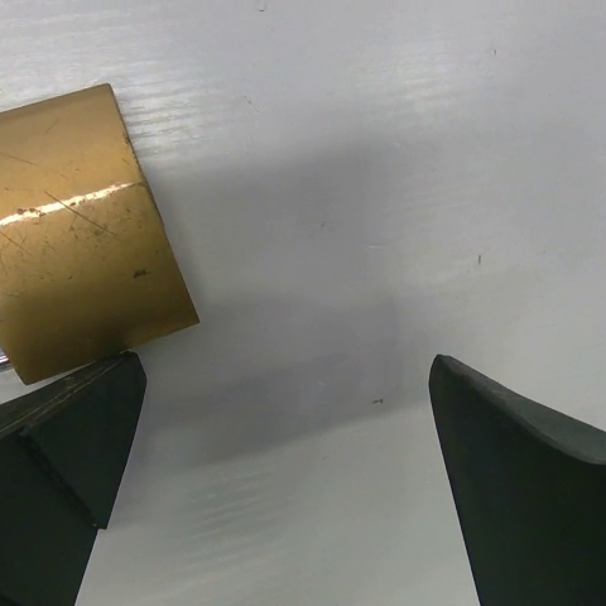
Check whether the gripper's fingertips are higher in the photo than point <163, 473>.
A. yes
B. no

A. yes

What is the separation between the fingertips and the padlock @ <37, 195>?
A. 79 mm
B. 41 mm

A. 79 mm

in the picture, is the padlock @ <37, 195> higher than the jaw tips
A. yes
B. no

A. yes

